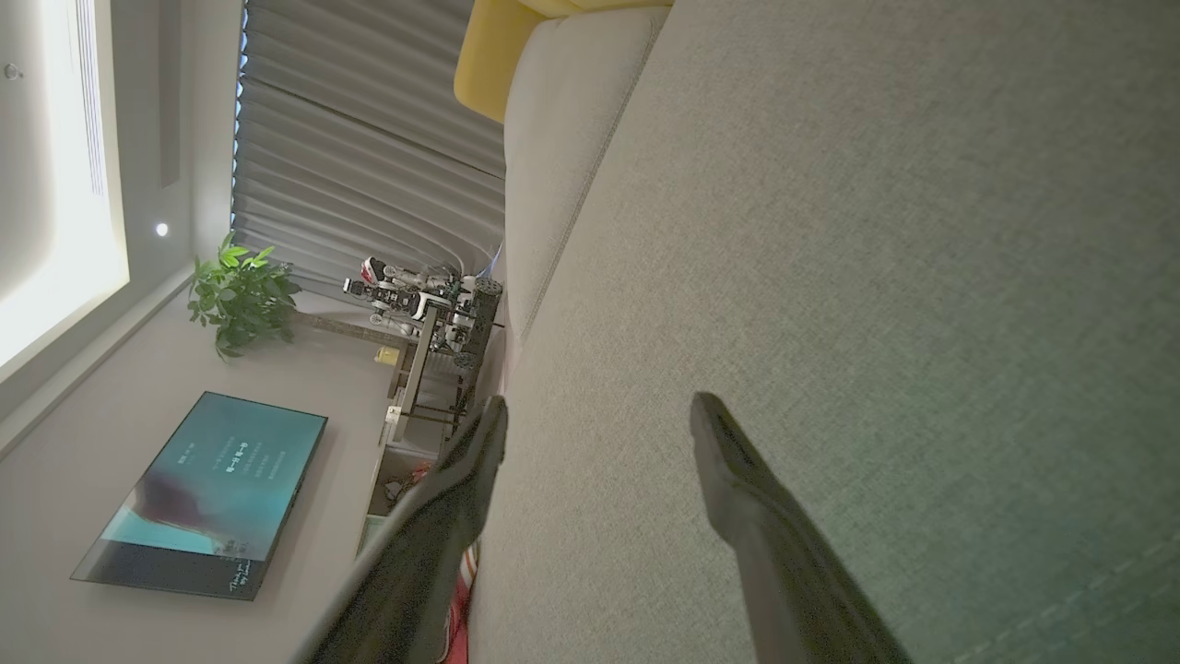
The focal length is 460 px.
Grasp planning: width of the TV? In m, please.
Something like 0.7 meters.
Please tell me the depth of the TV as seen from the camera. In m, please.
2.1 meters.
